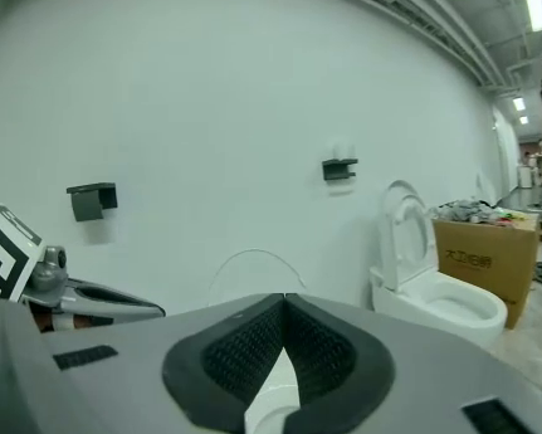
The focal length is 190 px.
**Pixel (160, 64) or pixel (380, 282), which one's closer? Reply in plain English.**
Pixel (160, 64) is nearer the lens.

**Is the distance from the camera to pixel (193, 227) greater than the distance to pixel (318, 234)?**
No.

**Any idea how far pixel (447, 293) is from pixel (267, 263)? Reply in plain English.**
Looks like 97 centimeters.

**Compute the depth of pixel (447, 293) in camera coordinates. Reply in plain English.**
Looks like 74 centimeters.

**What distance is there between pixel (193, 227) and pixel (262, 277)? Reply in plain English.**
roughly 39 centimeters

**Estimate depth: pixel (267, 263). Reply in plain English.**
The camera is 90 centimeters from pixel (267, 263).

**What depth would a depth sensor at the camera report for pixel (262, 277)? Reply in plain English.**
Roughly 90 centimeters.

